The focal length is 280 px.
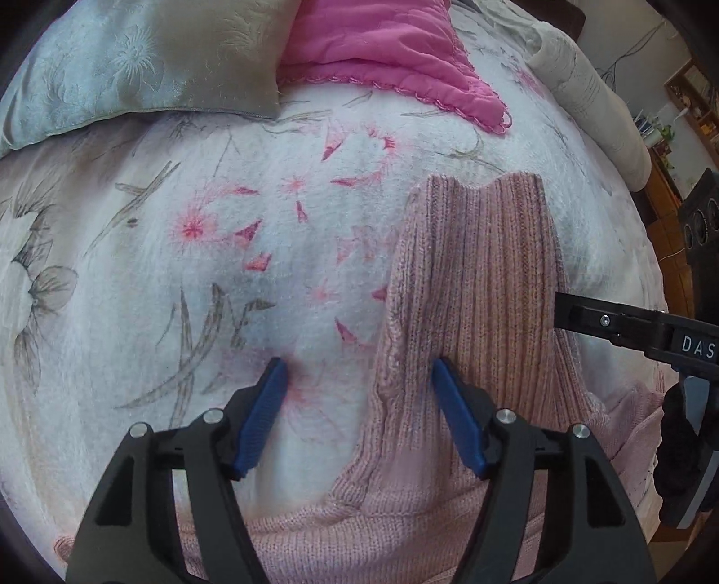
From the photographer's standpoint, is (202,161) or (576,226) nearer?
(202,161)

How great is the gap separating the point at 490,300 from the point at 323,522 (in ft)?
0.37

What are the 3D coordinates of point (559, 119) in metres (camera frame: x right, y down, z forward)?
(0.299, -0.264, 0.270)

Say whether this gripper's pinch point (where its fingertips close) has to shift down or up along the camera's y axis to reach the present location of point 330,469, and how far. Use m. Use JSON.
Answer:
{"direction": "down", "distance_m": 0.034}

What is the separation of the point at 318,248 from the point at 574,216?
19.0cm

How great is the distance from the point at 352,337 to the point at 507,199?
0.267ft

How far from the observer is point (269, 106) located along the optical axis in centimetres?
12.4

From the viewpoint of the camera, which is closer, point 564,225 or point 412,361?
point 412,361

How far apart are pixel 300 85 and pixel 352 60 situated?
3.9 cm

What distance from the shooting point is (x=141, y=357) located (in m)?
0.08

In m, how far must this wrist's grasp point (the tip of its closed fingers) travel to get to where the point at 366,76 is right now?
0.18

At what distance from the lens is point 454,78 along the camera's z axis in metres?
0.14

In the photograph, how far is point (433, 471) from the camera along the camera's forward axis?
0.09 meters

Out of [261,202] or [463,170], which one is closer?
[261,202]

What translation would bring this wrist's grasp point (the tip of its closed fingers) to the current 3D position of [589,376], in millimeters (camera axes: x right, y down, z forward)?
(156, 21, 3)

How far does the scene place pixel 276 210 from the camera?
0.341 feet

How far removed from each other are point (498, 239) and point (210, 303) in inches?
4.47

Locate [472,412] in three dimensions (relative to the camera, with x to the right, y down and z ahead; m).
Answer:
(0.035, 0.036, 0.075)

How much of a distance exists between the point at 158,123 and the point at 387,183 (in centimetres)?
14.7

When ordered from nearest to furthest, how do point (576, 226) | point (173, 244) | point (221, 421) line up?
point (221, 421), point (173, 244), point (576, 226)

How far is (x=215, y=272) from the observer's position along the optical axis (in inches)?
3.77

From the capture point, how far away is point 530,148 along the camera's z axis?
0.16m

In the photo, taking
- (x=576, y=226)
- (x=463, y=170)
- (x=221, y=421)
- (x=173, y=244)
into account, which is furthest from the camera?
(x=576, y=226)

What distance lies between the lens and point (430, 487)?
8.7 centimetres

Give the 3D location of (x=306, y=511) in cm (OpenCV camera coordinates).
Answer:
(-2.3, 9.0, 8.6)

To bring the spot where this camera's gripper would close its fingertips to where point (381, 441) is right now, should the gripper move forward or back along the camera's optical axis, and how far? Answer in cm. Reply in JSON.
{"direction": "back", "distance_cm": 3.8}

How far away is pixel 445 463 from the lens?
0.301 ft
